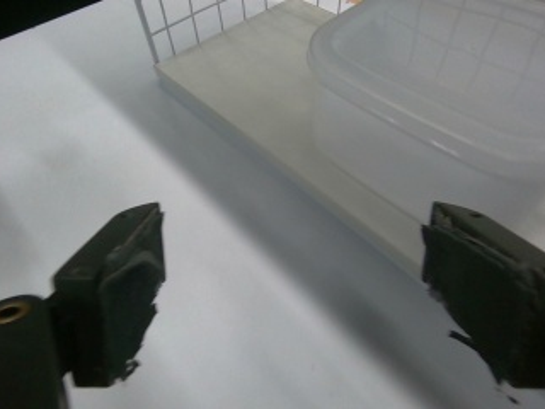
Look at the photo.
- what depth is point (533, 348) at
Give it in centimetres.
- Approx. 7.0 cm
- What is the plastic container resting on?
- It is resting on a flat, light-coloured board.
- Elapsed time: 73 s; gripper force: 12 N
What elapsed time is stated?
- 73 s
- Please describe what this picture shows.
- Two dark, worn gripper fingers are seen above a pale surface, with a translucent plastic container on a flat, light-coloured board and a white wire grid behind it.
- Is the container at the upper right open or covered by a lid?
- It appears to be open, with no lid on it.
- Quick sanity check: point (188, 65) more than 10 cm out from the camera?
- Yes
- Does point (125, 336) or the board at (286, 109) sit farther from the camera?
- The board at (286, 109)
